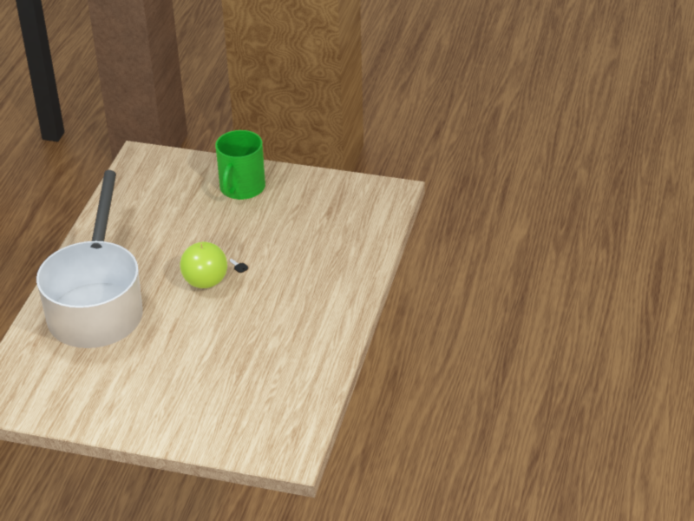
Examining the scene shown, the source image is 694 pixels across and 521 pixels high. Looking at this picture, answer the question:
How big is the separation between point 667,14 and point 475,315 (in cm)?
161.1

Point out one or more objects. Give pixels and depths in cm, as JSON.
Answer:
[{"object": "pot", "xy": [92, 285], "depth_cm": 270.3}]

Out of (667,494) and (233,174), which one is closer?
(233,174)

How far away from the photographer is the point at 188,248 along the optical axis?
2.670m

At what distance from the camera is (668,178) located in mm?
4375

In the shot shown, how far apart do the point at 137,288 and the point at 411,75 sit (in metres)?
2.371

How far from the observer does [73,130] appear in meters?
4.630

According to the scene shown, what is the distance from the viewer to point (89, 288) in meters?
2.696

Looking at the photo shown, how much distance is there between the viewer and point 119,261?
266.2 centimetres

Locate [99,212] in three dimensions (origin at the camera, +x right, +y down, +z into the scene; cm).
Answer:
(-43.4, -8.4, 269.4)

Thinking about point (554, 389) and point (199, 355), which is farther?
point (554, 389)

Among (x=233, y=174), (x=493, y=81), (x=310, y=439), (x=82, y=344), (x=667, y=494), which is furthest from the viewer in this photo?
(x=493, y=81)

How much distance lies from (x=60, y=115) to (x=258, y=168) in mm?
1859

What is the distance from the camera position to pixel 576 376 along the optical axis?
3781mm

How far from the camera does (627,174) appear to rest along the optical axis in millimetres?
4392

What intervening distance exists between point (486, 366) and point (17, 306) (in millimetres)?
1237

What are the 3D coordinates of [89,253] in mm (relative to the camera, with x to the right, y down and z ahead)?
(-446, -11, 2665)

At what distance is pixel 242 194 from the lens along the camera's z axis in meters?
2.876
